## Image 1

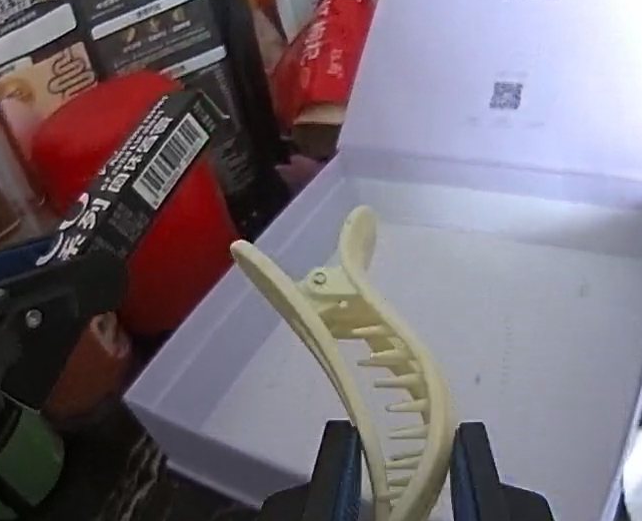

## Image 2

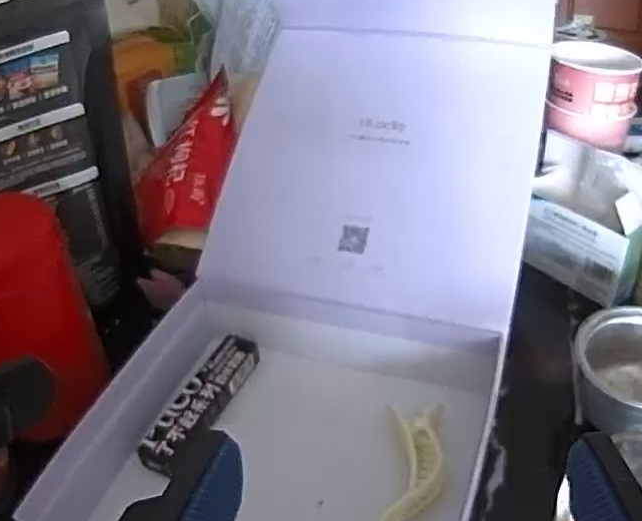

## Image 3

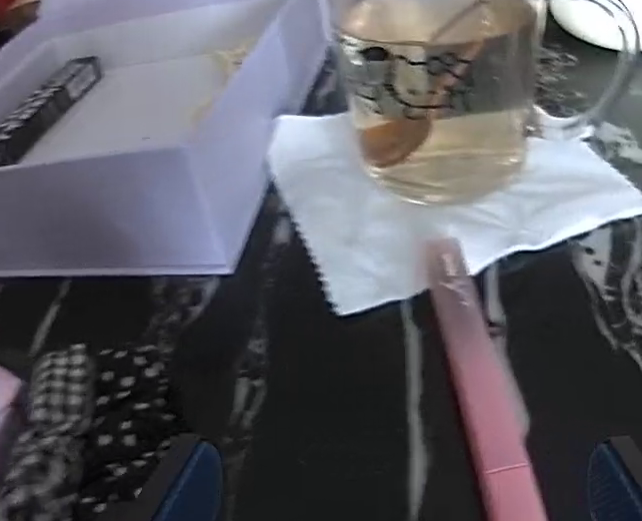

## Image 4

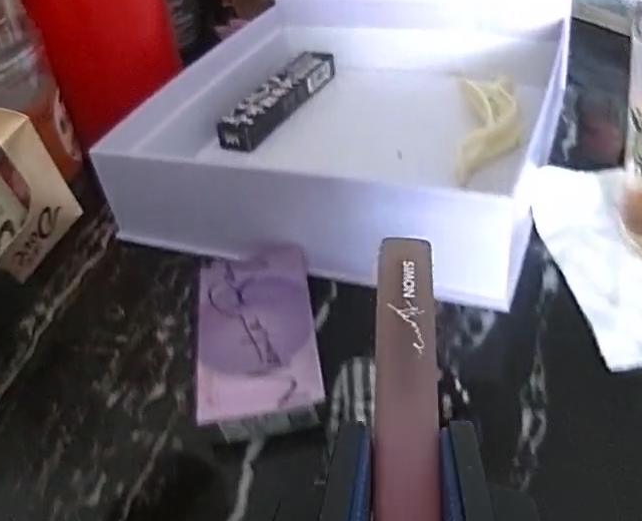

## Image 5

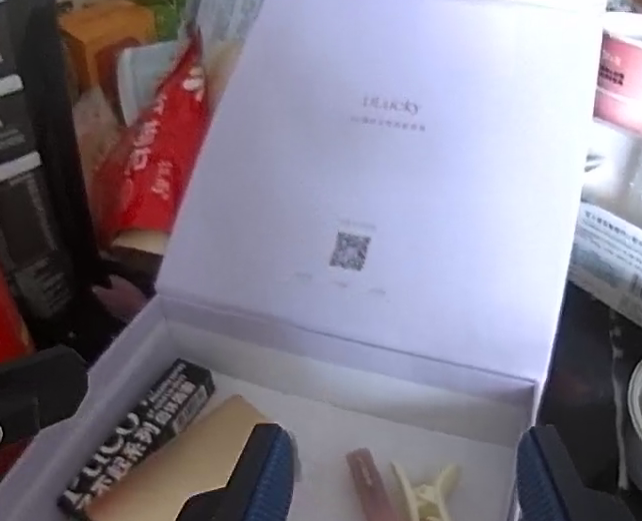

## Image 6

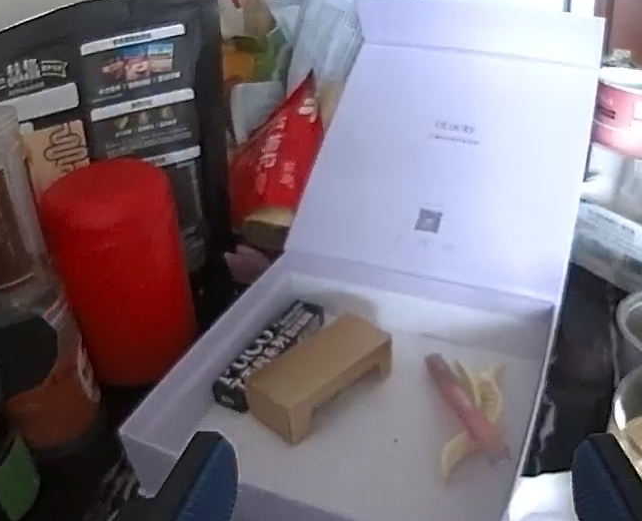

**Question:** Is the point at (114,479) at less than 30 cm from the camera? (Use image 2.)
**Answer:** No.

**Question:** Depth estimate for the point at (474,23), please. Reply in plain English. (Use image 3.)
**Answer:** The camera is 18.6 cm from the point at (474,23).

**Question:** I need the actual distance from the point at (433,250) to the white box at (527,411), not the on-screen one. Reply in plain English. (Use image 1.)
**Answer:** Around 13.9 cm, point to point.

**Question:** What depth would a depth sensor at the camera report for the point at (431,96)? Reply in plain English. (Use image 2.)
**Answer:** Roughly 43.7 cm.

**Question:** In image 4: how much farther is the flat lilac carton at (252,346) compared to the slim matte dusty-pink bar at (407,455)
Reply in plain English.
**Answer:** 13.9 cm behind.

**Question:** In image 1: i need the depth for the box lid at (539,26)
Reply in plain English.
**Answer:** The camera is 35.6 cm from the box lid at (539,26).

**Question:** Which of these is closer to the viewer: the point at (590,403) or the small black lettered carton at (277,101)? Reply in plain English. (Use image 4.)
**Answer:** Looks like the point at (590,403).

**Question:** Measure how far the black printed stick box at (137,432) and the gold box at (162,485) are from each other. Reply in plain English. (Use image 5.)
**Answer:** Roughly 5.5 cm.

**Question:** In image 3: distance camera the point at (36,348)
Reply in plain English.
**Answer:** 23.2 cm or so.

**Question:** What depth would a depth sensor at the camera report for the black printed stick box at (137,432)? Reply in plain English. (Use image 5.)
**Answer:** It's 31.7 cm away.

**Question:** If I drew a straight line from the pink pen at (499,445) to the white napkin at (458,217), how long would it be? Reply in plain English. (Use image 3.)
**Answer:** About 10.8 cm, straight-line.

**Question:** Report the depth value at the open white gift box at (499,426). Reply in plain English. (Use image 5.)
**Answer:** Roughly 30.6 cm.

